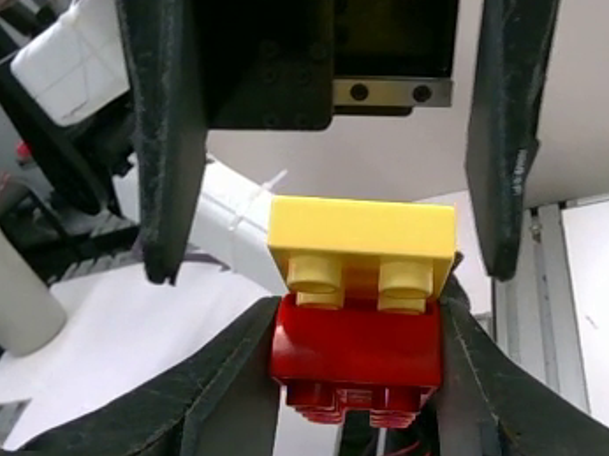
(1) Estimate depth: the spot at [88, 102]. Measure in cm. Number only.
Solution: 46.7
(2) From where the camera sits, does the spot at [565, 368] lie nearer than the spot at [586, 53]?
Solution: yes
(3) distance camera the spot at [282, 175]
Measure in cm. Number only.
Solution: 77.9
(4) Tell me the distance between the camera and the spot at [381, 433]. Measure in cm. Number only.
Solution: 53.5
(5) Quick check: how far is the spot at [282, 175] from the spot at [18, 101] (cm)? Number only.
Solution: 33.6
(6) What's the distance to the spot at [486, 71] from the camera position (cm)? Number only.
Solution: 16.6
(7) Would you say the spot at [18, 101] lies more than 100cm from where the camera is?
Solution: no
(8) Measure how far the spot at [88, 102] and the spot at [381, 433] are from each other. Measure in cm. Number only.
Solution: 32.1
